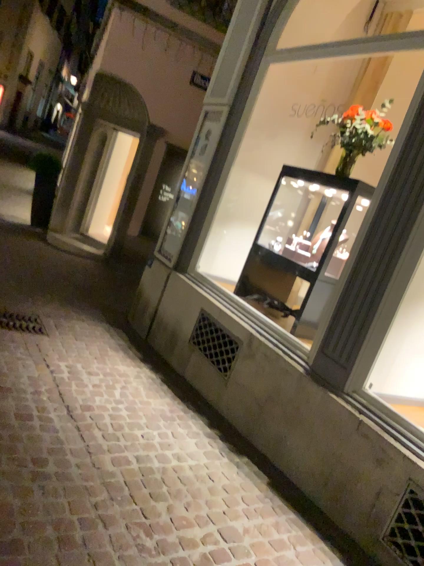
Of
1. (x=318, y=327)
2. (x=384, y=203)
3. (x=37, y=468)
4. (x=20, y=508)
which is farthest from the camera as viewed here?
(x=318, y=327)

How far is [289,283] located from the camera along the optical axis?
14.7 feet

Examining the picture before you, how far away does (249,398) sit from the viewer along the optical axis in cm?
320

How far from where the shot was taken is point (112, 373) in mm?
3566

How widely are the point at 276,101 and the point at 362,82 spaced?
827mm

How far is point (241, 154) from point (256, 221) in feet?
2.08

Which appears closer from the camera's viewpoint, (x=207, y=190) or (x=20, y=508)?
(x=20, y=508)

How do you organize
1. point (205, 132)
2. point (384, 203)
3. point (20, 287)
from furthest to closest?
point (20, 287)
point (205, 132)
point (384, 203)

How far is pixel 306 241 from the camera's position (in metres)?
4.46

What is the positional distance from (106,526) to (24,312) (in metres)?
2.75

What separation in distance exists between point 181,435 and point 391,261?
1603 mm

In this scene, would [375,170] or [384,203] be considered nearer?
[384,203]

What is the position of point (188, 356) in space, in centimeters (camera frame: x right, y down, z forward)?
(-20, 67, 399)

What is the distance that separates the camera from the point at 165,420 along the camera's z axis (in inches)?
120

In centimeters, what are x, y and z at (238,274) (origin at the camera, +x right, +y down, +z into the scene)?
(25, -2, 438)

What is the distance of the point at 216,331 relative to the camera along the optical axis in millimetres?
3732

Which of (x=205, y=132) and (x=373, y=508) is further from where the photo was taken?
(x=205, y=132)

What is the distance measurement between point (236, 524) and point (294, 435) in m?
0.75

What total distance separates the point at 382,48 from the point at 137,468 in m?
2.83

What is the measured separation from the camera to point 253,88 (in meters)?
4.12

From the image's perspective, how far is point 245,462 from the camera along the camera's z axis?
2775 mm

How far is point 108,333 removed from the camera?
4.45 metres

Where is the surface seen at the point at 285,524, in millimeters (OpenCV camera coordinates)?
(353, 1184, 2271)
